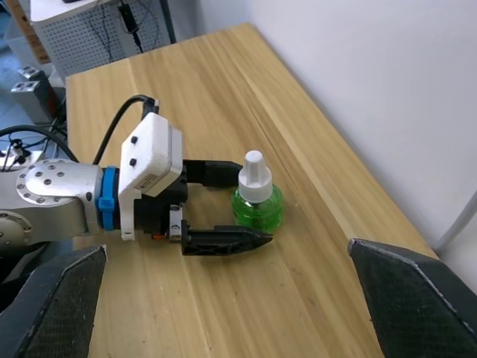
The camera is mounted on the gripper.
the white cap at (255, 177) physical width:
0.026 meters
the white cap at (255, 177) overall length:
0.043 meters
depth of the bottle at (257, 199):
0.288 meters
